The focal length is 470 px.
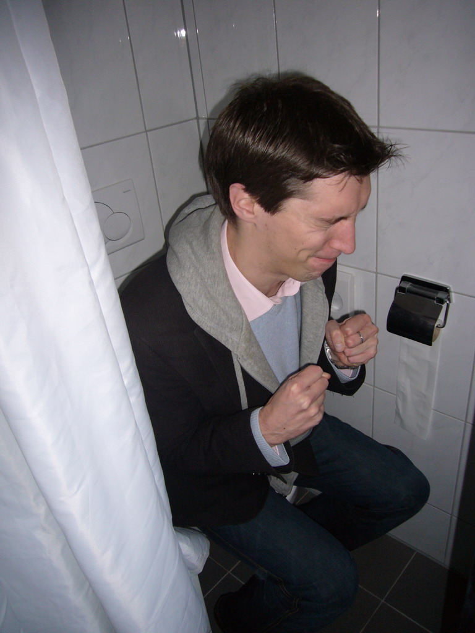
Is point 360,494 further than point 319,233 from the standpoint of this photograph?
Yes

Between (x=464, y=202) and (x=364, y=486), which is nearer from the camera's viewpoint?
(x=464, y=202)

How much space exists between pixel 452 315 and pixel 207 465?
67 centimetres

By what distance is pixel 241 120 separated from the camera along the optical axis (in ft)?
3.01

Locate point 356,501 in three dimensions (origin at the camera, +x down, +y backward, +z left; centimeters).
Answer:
(50, -126, -32)

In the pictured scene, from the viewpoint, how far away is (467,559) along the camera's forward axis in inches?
55.4

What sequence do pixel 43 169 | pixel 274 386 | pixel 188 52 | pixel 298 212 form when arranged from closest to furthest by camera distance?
pixel 43 169, pixel 298 212, pixel 274 386, pixel 188 52

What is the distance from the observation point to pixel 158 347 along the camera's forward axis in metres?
0.99

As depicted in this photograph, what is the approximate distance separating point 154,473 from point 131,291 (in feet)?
1.38

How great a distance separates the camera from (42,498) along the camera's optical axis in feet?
2.46

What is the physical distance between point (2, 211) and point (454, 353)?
3.42 feet

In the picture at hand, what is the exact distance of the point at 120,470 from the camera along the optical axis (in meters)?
0.70

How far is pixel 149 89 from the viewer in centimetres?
131

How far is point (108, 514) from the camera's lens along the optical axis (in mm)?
706

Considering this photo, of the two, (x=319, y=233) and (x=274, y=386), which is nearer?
(x=319, y=233)

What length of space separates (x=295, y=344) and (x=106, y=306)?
666 mm

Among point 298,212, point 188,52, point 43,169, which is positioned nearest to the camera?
point 43,169

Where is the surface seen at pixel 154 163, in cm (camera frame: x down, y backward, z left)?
(-45, -138, 24)

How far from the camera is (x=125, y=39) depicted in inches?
47.6

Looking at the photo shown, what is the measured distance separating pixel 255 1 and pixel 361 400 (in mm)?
1134

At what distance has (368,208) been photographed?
115 cm

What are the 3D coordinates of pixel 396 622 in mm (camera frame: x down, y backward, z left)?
(880, -1345, -458)

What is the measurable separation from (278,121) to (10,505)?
2.65ft
